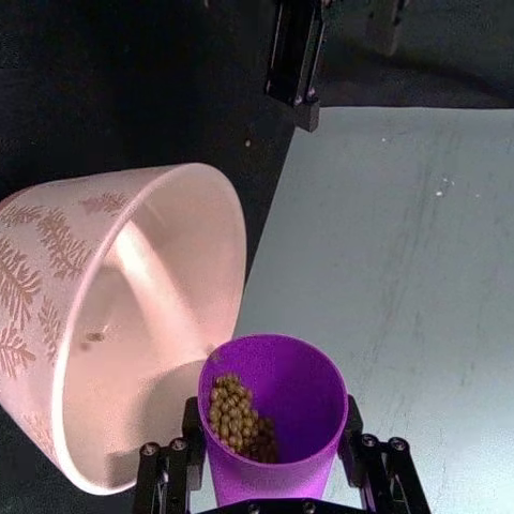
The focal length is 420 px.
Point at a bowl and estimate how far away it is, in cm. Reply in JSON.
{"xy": [5, 278], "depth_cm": 13.8}
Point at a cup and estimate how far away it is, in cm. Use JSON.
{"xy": [298, 398], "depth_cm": 16.6}
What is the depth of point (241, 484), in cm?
13.9
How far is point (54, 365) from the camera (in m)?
0.118
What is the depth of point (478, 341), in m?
0.649
